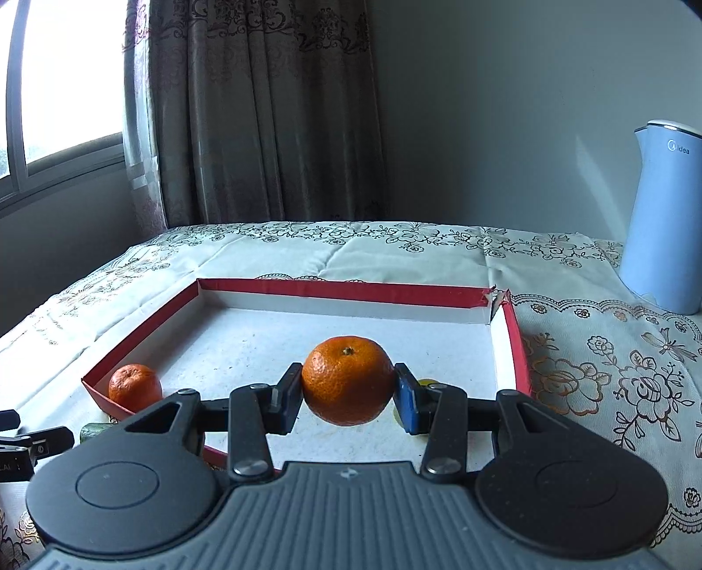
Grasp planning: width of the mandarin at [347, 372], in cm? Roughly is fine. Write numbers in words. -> three centimetres
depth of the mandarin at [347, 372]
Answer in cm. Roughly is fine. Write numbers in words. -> eleven centimetres
